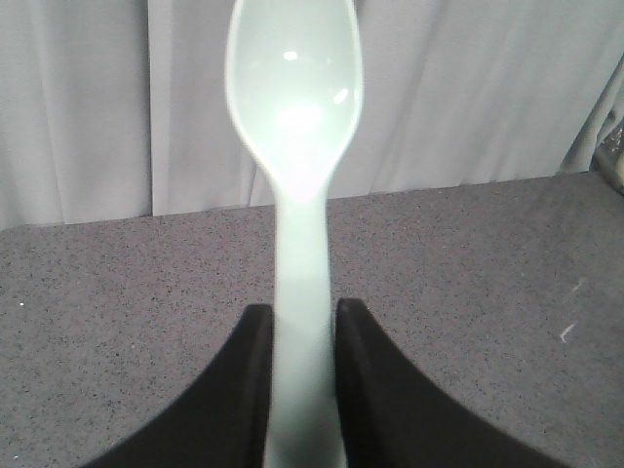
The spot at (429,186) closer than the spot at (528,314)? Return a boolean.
false

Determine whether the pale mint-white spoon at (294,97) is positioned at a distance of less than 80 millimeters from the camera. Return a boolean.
false

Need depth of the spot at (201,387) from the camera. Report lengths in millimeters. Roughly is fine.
about 77 millimeters

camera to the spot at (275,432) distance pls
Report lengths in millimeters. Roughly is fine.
about 101 millimeters

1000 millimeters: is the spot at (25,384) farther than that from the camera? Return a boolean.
false

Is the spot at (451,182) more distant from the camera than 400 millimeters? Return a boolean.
true

